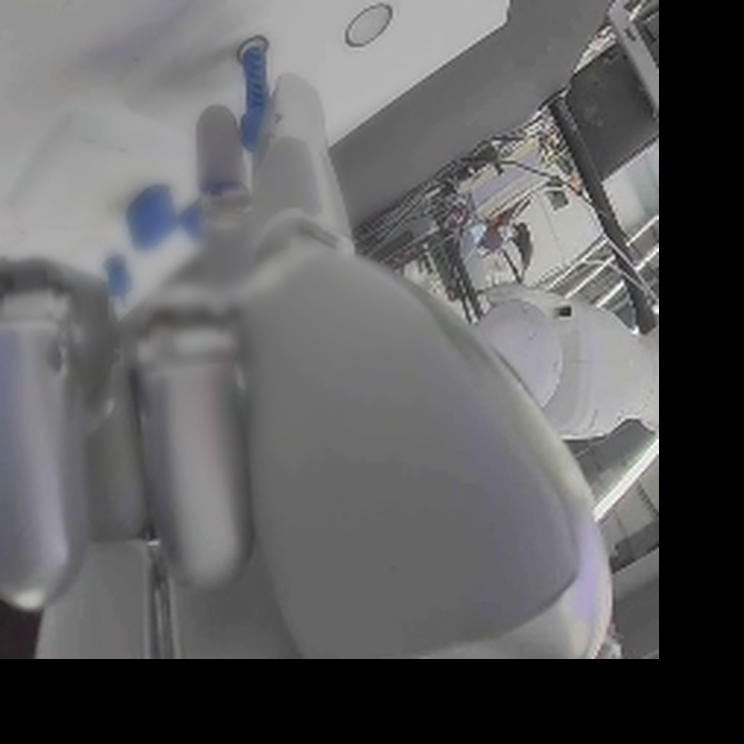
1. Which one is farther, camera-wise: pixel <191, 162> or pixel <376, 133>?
pixel <376, 133>
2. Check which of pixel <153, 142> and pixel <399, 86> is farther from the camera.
pixel <399, 86>
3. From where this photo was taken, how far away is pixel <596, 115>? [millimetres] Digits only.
1021
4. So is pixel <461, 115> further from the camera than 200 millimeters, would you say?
yes
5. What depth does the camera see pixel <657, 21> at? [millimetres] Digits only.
857
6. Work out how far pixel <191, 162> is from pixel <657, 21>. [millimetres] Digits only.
1544
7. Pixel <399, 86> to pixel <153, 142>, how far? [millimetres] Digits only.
152
